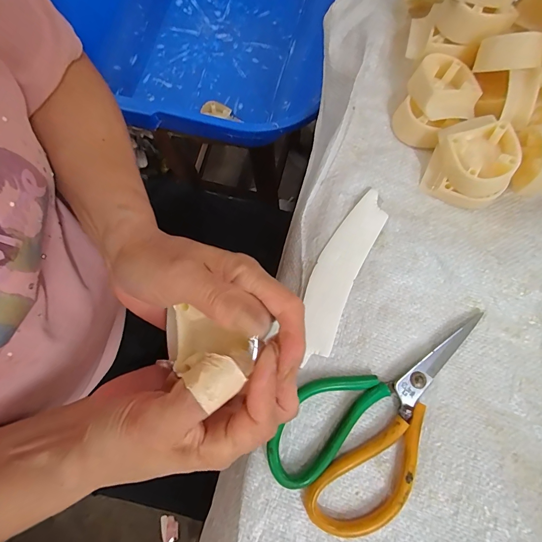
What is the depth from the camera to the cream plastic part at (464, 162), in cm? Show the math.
Opposite edges: (492, 117), (456, 206)
True size across the line of sight ≈ 8.0 cm
Apparent size = √((492 − 456)² + (206 − 117)²) = 96 px
Focal length ≈ 340 px
Distance = focal length × true size ÷ apparent size = 340 × 8.0 ÷ 96 = 28.3 cm
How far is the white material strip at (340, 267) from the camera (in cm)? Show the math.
Opposite edges: (377, 191), (301, 367)
True size across the line of sight ≈ 15.8 cm
Apparent size = √((377 − 301)² + (367 − 191)²) = 192 px
Distance = focal length × true size ÷ apparent size = 340 × 15.8 ÷ 192 = 28.0 cm
